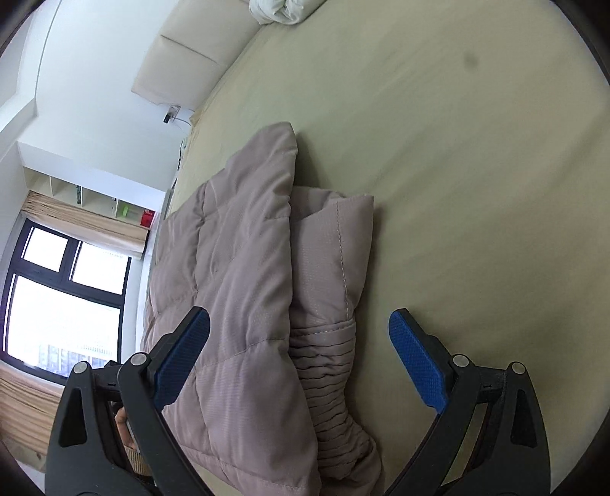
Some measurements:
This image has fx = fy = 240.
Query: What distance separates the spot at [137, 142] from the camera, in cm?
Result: 170.6
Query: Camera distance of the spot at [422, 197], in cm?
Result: 12.3
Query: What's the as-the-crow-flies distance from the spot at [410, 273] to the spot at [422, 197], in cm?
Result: 4.4
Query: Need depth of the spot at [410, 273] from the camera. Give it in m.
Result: 0.120
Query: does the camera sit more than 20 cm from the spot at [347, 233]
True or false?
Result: False.
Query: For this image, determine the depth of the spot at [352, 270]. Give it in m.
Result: 0.130
